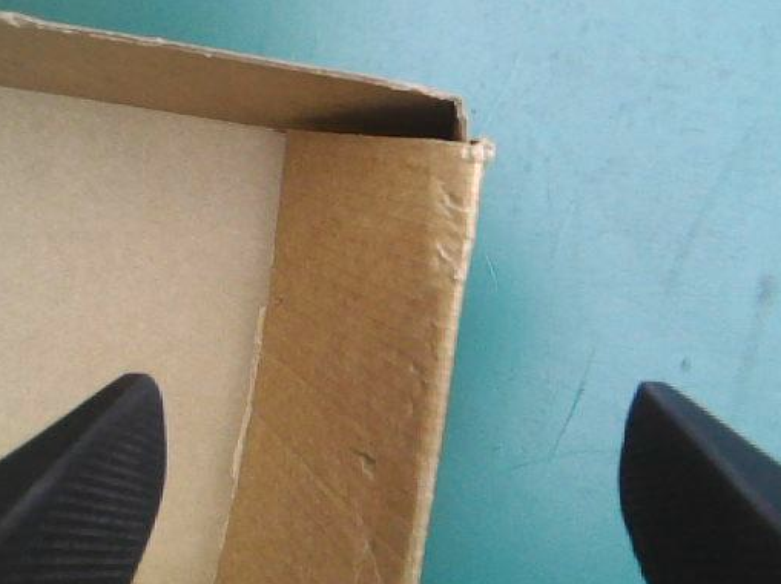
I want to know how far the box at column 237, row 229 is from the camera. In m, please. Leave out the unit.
0.263
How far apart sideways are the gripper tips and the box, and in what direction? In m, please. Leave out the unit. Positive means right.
-0.054
